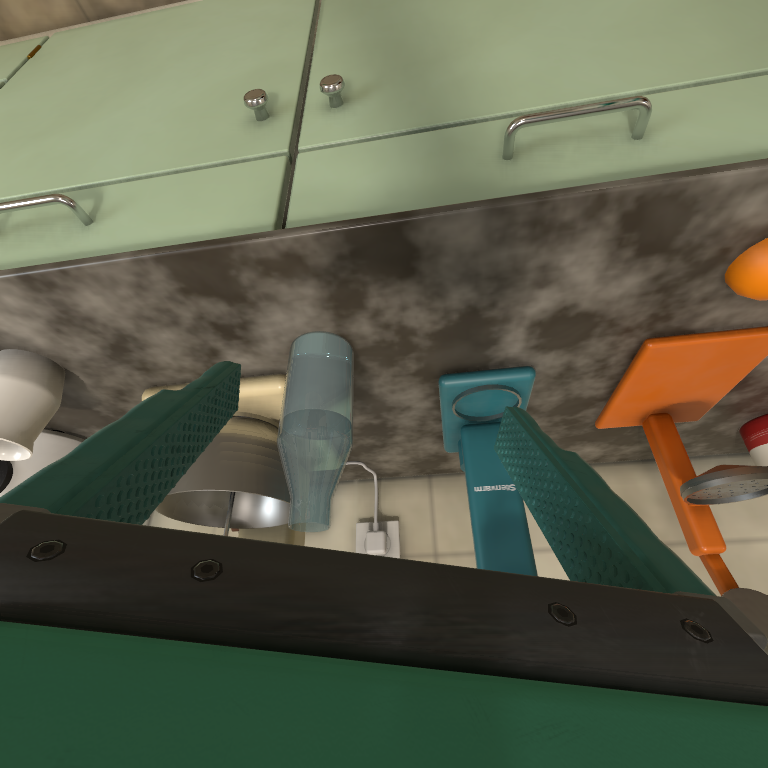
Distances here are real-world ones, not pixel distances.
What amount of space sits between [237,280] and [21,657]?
0.38 m

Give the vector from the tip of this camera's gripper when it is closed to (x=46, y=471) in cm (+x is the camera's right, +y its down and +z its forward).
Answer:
(-7.3, 0.9, -10.9)

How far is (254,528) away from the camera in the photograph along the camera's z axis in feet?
2.09

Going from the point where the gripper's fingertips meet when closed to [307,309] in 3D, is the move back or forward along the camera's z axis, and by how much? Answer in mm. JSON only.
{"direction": "forward", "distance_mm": 222}

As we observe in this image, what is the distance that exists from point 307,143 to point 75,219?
276mm

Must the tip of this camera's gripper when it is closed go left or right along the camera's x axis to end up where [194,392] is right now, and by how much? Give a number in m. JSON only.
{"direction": "left", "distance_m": 0.065}

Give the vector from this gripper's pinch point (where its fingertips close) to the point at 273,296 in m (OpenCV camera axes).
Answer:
(-0.102, -0.097, 0.205)

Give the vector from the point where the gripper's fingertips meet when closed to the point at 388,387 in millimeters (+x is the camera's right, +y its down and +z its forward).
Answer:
(12, -7, 355)

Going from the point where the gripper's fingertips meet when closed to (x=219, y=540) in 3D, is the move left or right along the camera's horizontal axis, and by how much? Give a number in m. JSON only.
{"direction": "left", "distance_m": 0.023}

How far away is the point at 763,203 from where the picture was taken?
334 millimetres

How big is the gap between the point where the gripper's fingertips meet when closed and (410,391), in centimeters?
36.7

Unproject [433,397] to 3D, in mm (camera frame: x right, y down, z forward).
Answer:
(69, 19, 587)

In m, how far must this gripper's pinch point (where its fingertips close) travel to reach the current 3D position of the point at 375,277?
0.22

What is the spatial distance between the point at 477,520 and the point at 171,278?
442mm

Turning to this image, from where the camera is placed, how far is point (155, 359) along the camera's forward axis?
499 mm

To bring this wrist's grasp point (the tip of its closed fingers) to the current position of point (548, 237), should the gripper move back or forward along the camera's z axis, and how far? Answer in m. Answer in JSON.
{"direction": "forward", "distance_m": 0.151}

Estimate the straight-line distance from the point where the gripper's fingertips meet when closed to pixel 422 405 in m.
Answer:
0.40

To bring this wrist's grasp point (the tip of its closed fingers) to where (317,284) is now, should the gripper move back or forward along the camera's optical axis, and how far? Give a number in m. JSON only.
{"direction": "forward", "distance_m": 0.192}

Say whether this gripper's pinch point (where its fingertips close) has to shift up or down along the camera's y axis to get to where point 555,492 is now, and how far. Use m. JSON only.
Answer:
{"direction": "down", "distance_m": 0.026}

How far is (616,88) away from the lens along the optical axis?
0.45m
